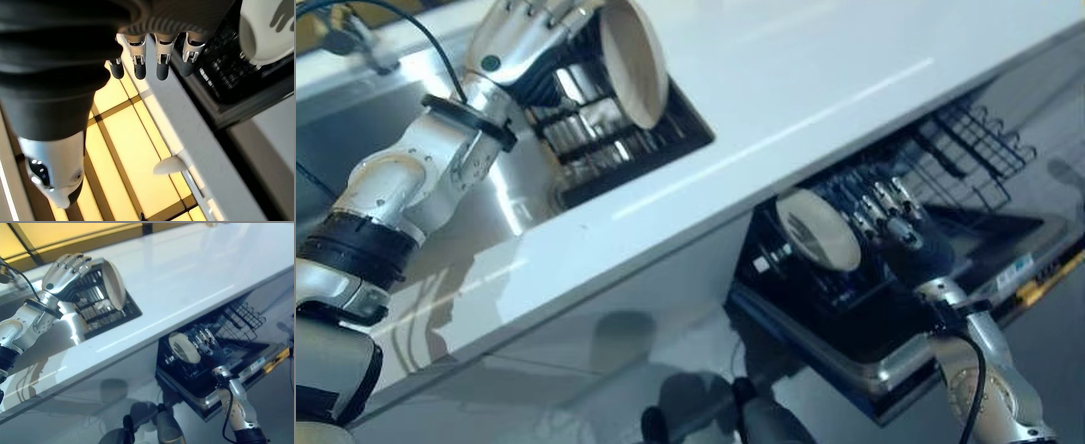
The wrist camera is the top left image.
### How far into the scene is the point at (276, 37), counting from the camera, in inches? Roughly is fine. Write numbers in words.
nine inches

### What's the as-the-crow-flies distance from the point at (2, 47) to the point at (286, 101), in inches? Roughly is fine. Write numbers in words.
twelve inches

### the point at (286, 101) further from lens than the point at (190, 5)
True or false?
true

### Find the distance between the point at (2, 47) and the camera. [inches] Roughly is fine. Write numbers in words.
two inches

